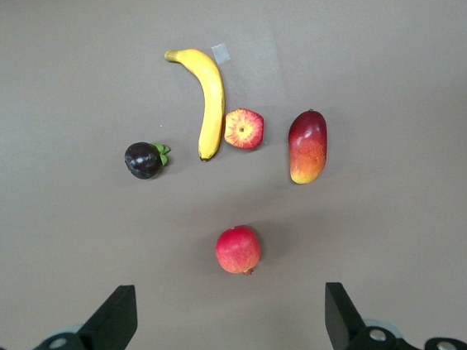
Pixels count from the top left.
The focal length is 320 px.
### Quick one: in the image, is the banana at pixel x=197, y=62 down or up from the elongated red fruit at pixel x=308, y=132? Return JSON.
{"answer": "up"}

### If the banana at pixel x=197, y=62 stays put, which way does the elongated red fruit at pixel x=308, y=132 go to reach it, right or left? Return JSON.
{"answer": "left"}

### Does the elongated red fruit at pixel x=308, y=132 come in wider than 10 centimeters? Return JSON.
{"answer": false}

